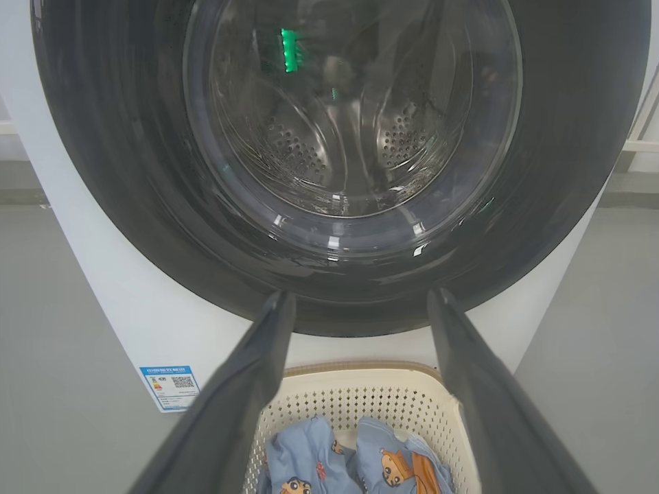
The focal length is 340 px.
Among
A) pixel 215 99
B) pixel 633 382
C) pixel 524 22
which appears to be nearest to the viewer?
pixel 524 22

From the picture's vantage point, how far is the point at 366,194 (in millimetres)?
390

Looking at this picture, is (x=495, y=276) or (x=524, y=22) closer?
(x=524, y=22)

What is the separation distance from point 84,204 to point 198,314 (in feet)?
0.55

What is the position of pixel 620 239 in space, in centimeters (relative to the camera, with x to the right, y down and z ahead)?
(94.1, -2.4, 97.8)

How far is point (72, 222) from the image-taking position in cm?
35.6

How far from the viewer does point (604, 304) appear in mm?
744

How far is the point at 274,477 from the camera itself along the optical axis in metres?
0.42

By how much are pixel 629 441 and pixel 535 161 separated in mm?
521

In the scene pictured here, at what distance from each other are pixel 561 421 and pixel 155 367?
24.69 inches

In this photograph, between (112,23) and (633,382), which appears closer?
(112,23)

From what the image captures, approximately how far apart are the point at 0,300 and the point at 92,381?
0.38 m

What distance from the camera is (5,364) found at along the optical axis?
65.3 cm

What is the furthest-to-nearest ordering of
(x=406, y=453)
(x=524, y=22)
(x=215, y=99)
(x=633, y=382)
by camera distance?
(x=633, y=382), (x=406, y=453), (x=215, y=99), (x=524, y=22)

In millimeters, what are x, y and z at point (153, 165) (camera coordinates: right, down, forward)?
(-151, -71, 307)

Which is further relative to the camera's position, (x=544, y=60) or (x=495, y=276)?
(x=495, y=276)

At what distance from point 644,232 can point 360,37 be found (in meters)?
1.26

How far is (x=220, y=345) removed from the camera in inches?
18.20

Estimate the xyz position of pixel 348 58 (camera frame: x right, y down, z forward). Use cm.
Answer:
(1.7, -17.6, 31.0)

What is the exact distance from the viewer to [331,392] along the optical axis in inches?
19.36

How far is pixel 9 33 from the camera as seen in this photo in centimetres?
26.1

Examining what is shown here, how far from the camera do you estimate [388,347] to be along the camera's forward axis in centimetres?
48.5
